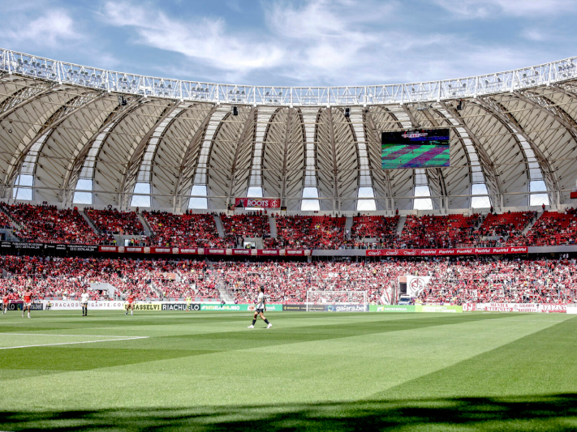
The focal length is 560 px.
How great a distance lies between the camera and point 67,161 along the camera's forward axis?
242ft

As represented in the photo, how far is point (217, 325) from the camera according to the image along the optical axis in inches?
1120

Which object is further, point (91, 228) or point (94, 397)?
point (91, 228)

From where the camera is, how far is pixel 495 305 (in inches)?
2308

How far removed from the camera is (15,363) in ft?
39.6

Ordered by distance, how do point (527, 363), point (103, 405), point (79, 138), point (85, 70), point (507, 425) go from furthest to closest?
point (79, 138) → point (85, 70) → point (527, 363) → point (103, 405) → point (507, 425)

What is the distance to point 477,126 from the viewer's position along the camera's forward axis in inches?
2623

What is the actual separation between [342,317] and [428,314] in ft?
34.0

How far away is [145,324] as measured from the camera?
94.8 feet

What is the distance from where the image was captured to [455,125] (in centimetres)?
6455

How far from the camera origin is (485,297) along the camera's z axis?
208ft

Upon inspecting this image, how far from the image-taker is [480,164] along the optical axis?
75589 mm

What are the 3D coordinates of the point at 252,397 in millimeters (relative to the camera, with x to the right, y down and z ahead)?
(-542, 2763, 8563)

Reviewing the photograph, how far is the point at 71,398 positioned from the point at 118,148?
6874 centimetres

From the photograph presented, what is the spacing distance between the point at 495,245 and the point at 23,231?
60130 millimetres

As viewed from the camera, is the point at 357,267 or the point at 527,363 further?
the point at 357,267

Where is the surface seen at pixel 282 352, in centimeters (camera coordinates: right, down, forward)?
(-17, 363, 1492)

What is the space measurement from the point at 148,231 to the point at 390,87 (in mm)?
39326

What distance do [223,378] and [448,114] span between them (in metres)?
60.1

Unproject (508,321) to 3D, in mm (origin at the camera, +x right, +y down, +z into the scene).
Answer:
(13337, 6397, 33945)

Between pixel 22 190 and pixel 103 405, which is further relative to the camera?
pixel 22 190

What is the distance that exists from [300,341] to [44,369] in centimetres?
918

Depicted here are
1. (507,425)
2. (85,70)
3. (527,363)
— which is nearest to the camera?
(507,425)
